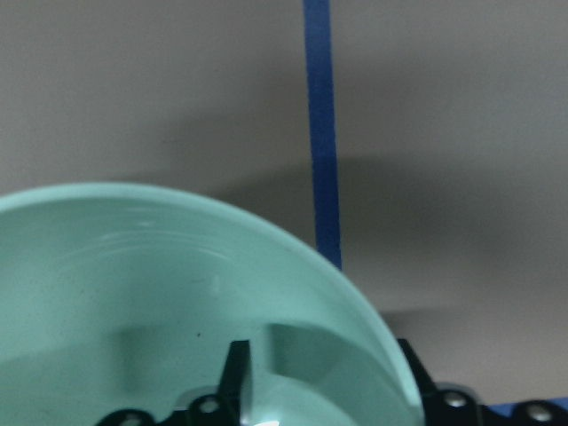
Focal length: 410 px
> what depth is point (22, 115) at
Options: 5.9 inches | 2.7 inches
5.9 inches
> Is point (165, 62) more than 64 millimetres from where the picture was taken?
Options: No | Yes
Yes
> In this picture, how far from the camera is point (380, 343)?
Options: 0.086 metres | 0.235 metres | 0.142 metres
0.142 metres
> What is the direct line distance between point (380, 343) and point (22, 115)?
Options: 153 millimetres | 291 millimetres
153 millimetres
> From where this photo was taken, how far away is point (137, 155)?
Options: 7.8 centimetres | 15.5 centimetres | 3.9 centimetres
15.5 centimetres
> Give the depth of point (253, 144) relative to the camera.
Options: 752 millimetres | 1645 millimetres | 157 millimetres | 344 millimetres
157 millimetres
